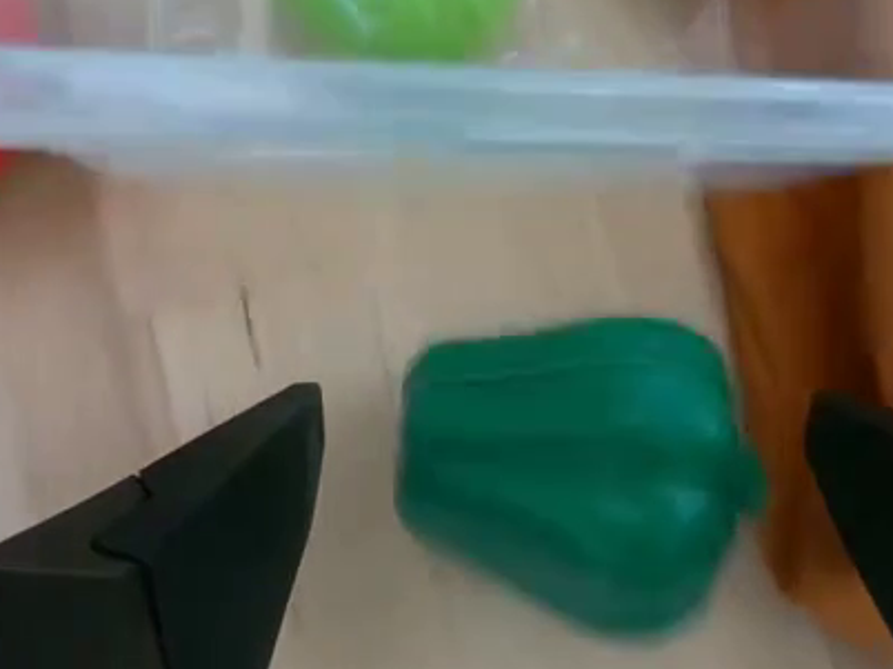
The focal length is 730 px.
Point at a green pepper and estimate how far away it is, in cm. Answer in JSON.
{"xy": [580, 472], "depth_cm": 10.0}
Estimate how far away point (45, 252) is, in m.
0.128
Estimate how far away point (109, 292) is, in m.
0.129
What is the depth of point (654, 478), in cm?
9.8
